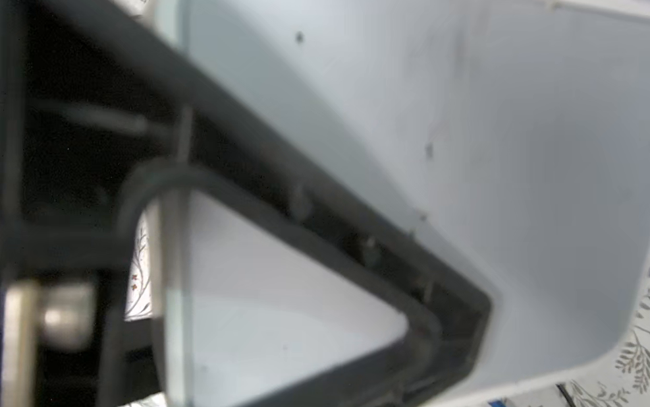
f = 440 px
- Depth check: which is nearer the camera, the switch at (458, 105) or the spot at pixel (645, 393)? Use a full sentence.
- Of the switch at (458, 105) and the spot at pixel (645, 393), the camera is closer to the switch at (458, 105).
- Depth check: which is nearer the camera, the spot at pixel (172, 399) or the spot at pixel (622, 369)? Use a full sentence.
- Of the spot at pixel (172, 399) and the spot at pixel (622, 369), the camera is closer to the spot at pixel (172, 399).
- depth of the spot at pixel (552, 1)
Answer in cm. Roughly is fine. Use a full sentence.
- The camera is separated from the spot at pixel (552, 1) by 8 cm.
